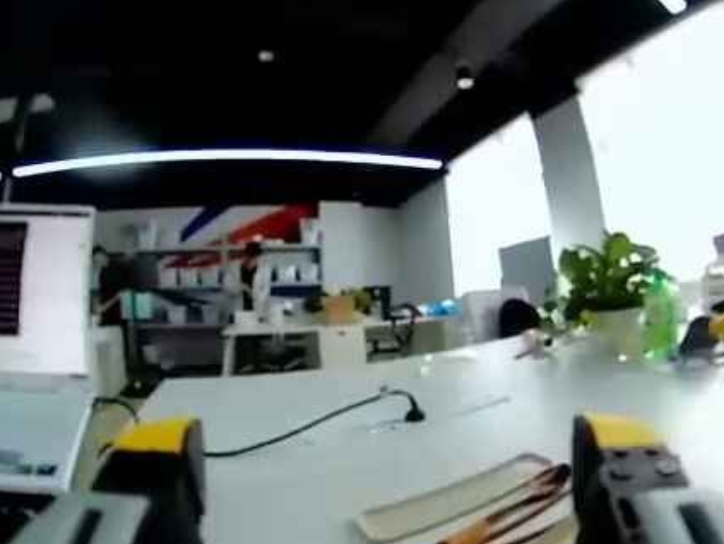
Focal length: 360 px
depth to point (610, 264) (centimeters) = 83
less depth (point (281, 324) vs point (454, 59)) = point (454, 59)
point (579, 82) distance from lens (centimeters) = 233
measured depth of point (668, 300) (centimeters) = 67
